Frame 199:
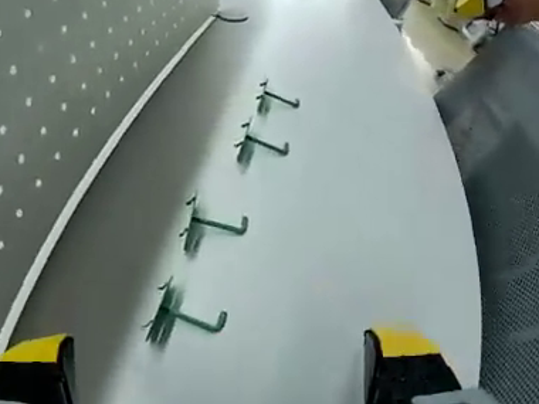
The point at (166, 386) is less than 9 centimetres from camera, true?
no
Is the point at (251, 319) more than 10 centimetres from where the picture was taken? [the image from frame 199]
yes
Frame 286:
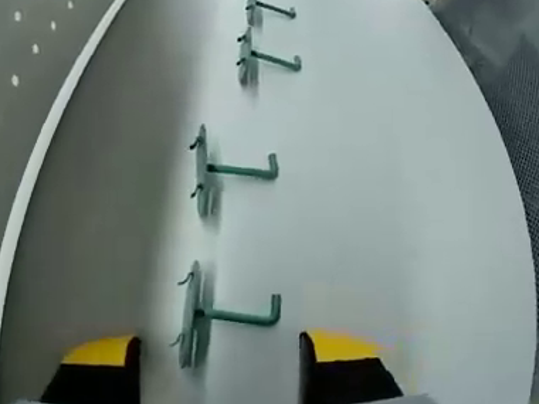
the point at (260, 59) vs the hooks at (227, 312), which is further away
the point at (260, 59)
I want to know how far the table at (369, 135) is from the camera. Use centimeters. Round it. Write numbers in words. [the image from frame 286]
eighteen centimetres
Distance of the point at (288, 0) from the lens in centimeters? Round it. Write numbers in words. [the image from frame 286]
twenty-four centimetres
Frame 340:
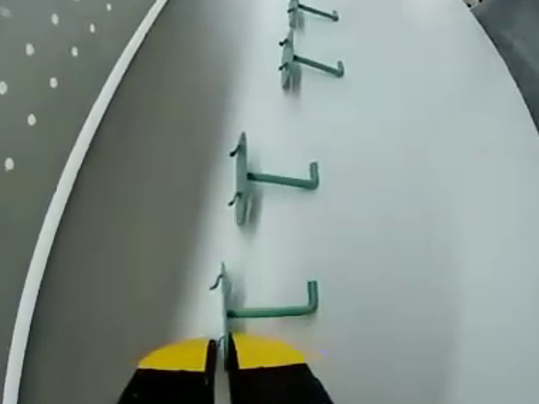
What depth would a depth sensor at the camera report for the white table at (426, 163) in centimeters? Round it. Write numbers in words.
sixteen centimetres
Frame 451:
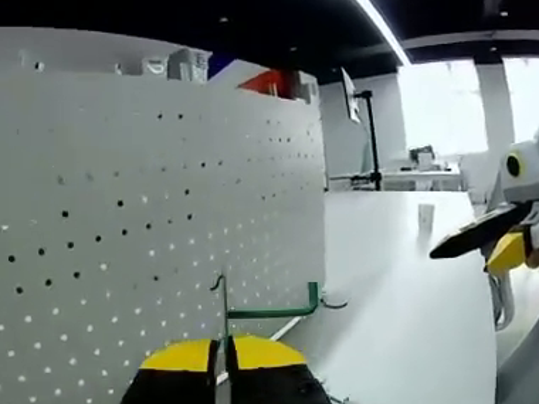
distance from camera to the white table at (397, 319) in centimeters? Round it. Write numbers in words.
forty-seven centimetres
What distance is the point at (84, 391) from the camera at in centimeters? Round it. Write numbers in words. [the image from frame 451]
twenty centimetres
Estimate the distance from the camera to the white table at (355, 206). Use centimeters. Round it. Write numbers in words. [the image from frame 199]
twenty-four centimetres
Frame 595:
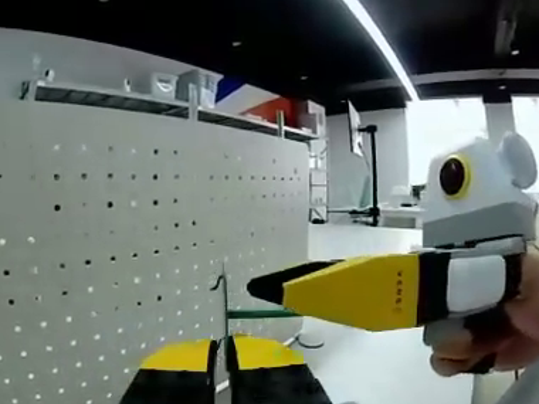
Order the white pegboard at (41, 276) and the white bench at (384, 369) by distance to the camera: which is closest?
the white pegboard
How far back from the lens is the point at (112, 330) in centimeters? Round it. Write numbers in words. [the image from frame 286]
eleven centimetres
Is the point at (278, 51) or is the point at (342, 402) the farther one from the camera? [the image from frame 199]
the point at (278, 51)
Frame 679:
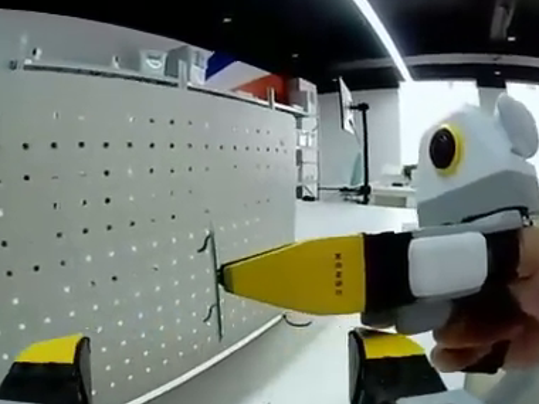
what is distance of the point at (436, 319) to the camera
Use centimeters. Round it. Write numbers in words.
eleven centimetres
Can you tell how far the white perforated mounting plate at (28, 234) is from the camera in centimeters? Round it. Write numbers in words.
eighteen centimetres
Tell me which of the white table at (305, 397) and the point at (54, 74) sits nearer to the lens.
the point at (54, 74)
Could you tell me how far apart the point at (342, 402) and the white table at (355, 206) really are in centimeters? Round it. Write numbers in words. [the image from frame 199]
fifteen centimetres
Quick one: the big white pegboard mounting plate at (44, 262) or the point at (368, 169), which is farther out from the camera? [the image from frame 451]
the point at (368, 169)
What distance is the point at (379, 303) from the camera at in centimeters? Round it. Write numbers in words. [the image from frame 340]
thirteen centimetres
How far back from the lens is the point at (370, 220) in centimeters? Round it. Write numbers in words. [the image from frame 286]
sixteen centimetres
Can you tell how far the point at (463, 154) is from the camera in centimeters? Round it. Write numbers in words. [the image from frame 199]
thirty centimetres
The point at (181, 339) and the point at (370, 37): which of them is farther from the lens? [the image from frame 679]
the point at (370, 37)
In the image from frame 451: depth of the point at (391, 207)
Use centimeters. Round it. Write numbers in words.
one hundred forty-four centimetres
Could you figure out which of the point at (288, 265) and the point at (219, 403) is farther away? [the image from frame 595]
the point at (288, 265)
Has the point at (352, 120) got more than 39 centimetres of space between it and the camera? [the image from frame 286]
no
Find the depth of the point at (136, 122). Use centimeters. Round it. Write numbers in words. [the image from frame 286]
sixteen centimetres
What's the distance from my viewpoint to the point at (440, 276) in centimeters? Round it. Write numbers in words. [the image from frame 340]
fourteen centimetres
